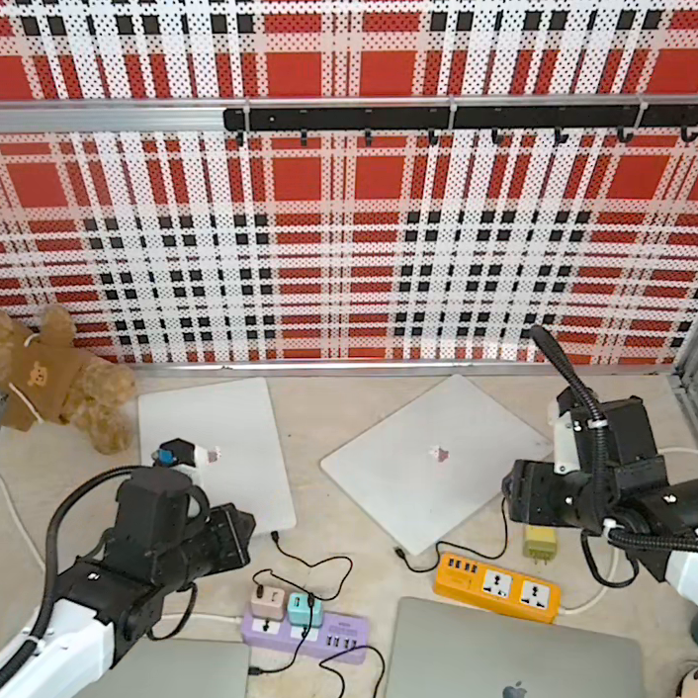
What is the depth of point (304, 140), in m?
0.90
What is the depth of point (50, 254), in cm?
110.0
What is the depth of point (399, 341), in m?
1.28
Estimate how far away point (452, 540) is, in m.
1.02
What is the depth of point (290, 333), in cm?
125.2
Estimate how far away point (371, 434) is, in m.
1.13
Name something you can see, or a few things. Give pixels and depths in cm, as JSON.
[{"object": "black charger cable", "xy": [331, 659], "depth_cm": 87.9}, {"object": "purple power strip", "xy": [336, 636], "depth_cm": 90.2}, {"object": "brown teddy bear", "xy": [42, 374], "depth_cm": 111.7}]
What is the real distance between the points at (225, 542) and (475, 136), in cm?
63.2
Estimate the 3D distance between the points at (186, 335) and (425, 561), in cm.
56.8
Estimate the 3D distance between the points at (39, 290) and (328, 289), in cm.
46.2
